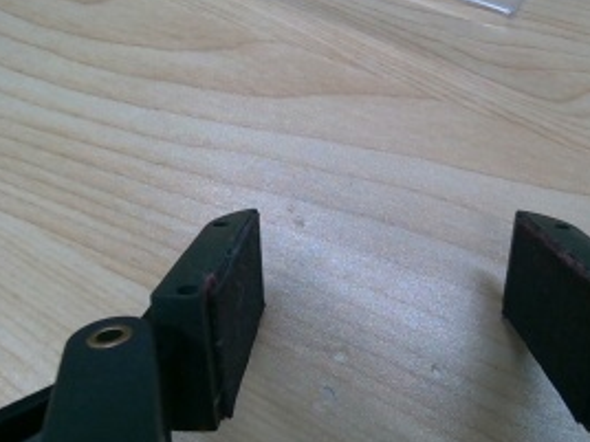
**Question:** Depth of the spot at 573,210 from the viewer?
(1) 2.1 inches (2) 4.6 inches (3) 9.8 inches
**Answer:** (2) 4.6 inches

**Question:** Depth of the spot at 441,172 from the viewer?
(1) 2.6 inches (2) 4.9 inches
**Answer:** (2) 4.9 inches

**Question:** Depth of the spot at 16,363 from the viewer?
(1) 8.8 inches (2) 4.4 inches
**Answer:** (2) 4.4 inches

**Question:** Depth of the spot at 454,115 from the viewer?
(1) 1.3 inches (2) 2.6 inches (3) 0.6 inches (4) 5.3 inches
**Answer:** (4) 5.3 inches

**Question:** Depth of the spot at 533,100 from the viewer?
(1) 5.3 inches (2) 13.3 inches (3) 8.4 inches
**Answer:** (1) 5.3 inches

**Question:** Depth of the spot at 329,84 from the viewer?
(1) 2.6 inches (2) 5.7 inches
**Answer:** (2) 5.7 inches

